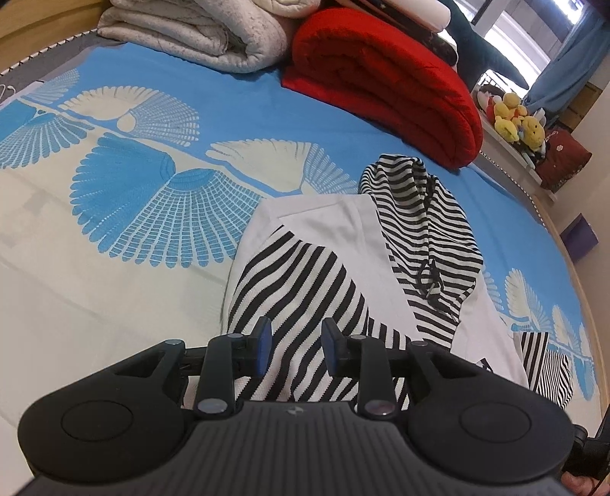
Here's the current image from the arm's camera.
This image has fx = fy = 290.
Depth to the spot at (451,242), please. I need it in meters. 0.416
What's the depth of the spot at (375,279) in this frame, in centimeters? 33.1
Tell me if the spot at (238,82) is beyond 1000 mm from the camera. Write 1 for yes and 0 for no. 0
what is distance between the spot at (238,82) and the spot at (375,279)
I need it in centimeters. 49.9
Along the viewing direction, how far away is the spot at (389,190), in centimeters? 45.5
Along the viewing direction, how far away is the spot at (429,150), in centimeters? 67.7
